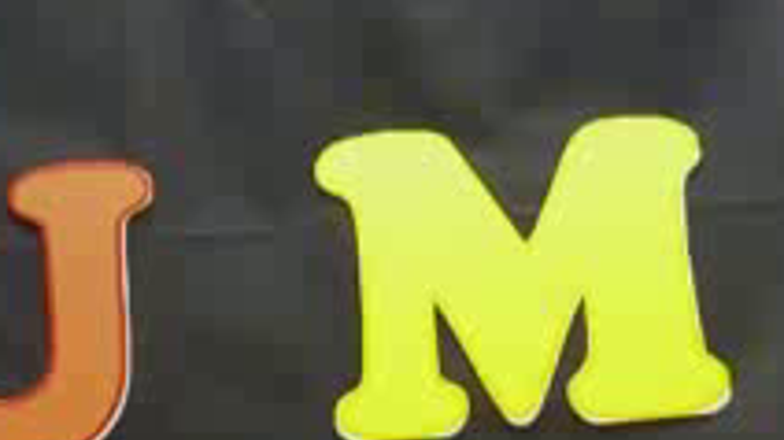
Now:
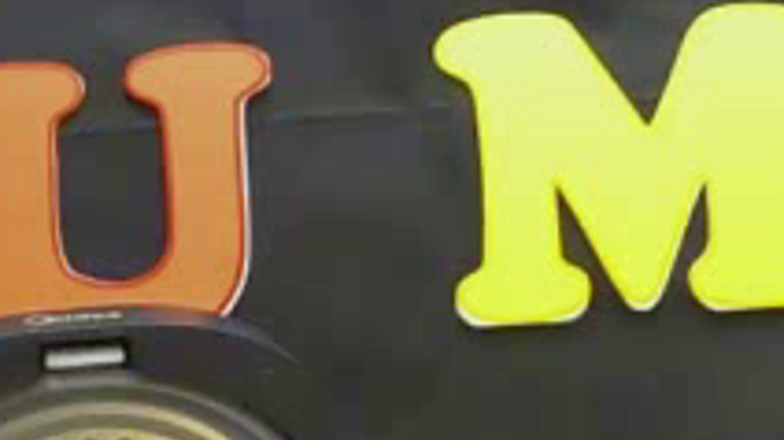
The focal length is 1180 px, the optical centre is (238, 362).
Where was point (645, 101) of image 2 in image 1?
[523, 216]
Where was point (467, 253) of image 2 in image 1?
[346, 370]
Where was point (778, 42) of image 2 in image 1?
[657, 154]
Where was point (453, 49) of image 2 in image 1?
[333, 167]
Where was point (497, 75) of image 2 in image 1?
[376, 192]
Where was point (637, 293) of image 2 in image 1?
[515, 408]
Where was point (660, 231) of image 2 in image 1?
[538, 345]
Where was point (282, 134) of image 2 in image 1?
[164, 253]
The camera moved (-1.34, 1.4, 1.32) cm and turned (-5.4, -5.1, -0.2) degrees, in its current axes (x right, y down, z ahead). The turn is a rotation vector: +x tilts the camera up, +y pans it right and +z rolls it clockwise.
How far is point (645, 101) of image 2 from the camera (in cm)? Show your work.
In image 1: (523, 216)
Lens distortion: too large to triangulate
Depth by eye: about 88.7 cm
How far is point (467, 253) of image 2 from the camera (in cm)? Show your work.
In image 1: (346, 370)
Lens distortion: too large to triangulate
Depth by eye: about 93.1 cm
